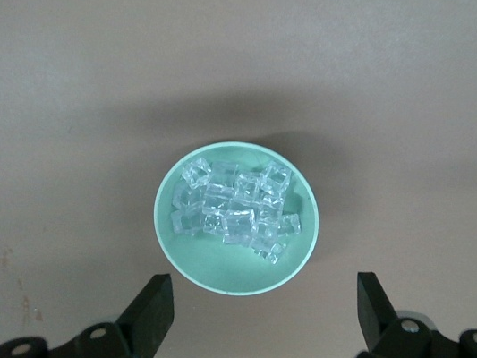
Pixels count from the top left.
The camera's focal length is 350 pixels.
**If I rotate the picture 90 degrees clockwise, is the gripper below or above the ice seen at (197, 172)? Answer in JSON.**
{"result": "below"}

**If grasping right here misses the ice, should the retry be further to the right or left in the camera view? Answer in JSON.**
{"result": "left"}

